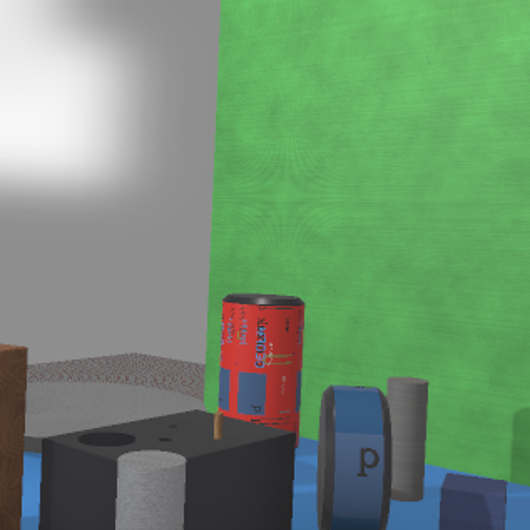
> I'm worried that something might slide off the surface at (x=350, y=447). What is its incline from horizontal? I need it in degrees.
66°.
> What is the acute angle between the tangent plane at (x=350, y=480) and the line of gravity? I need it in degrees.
1°.
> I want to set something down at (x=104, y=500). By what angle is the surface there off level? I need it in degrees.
90°.
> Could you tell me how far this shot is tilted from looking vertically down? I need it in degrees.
88°.
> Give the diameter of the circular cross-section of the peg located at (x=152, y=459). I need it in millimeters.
28 mm.
